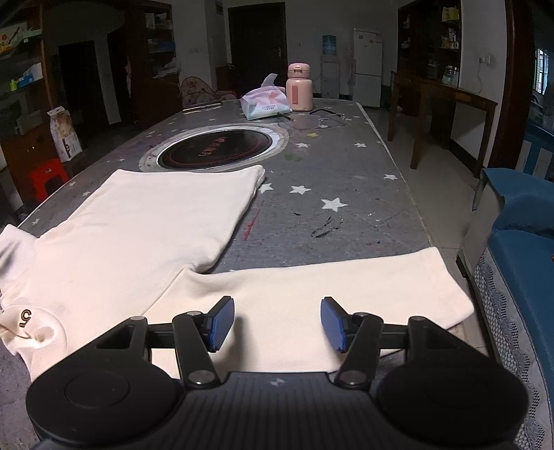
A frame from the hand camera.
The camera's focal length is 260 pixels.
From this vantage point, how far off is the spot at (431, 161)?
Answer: 82in.
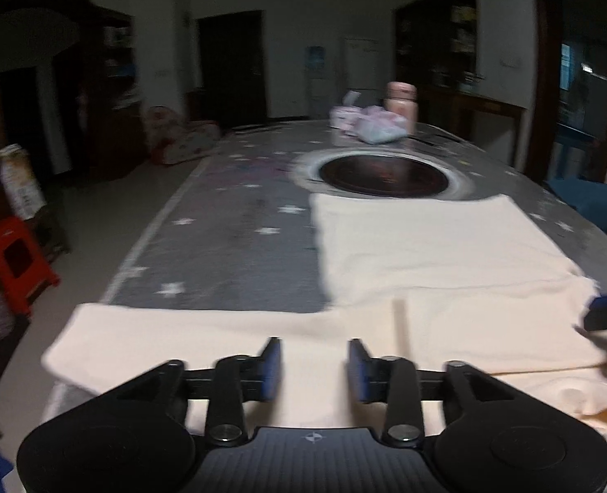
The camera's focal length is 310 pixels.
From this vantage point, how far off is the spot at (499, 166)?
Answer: 22in.
